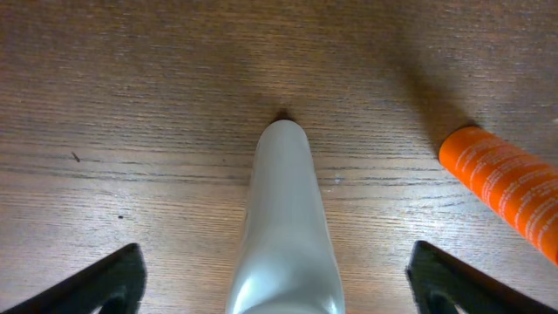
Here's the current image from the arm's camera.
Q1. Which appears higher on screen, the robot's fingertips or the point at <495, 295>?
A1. The robot's fingertips

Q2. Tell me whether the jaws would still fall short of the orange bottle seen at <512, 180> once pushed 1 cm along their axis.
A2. Yep

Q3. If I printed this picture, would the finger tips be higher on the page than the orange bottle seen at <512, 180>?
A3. Nope

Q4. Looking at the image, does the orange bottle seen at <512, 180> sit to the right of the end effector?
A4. Yep

